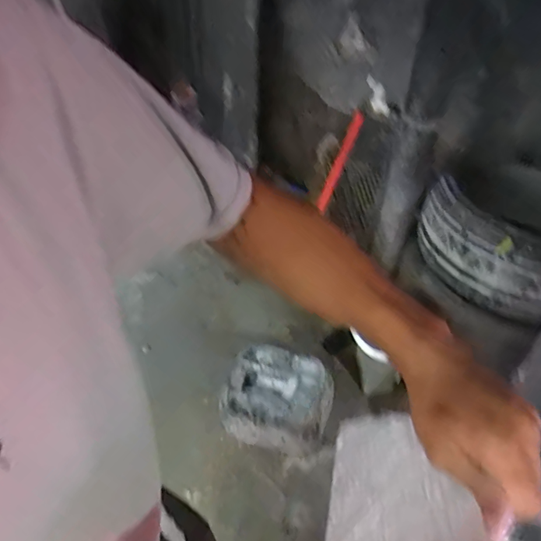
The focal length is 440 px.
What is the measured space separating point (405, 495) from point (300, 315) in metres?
1.265

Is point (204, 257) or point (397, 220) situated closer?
point (397, 220)

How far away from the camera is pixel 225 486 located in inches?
48.42

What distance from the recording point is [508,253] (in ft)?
3.648

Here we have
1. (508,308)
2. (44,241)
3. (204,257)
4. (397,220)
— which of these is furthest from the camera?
(204,257)

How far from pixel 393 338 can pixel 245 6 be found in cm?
171.1

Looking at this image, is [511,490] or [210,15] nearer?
[511,490]

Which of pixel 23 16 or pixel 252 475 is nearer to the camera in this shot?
pixel 23 16

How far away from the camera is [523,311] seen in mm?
1138

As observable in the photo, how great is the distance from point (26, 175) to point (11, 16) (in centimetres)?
7.2

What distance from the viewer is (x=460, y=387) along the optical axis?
27.3cm

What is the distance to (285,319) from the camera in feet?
5.210

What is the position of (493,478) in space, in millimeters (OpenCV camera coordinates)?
(138, 129, 248)

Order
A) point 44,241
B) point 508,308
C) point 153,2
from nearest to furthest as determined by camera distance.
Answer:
point 44,241
point 508,308
point 153,2

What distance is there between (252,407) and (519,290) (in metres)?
0.799

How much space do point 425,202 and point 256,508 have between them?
1.015m

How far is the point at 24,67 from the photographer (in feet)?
0.758

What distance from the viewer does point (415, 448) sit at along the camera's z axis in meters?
0.305

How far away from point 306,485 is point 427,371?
106.4 cm

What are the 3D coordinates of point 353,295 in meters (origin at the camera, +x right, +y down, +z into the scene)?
(0.065, 0.020, 0.332)

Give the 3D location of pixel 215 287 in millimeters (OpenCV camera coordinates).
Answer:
(-205, 71, 1689)

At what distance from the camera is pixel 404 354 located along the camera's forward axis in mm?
312

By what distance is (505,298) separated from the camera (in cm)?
114.9
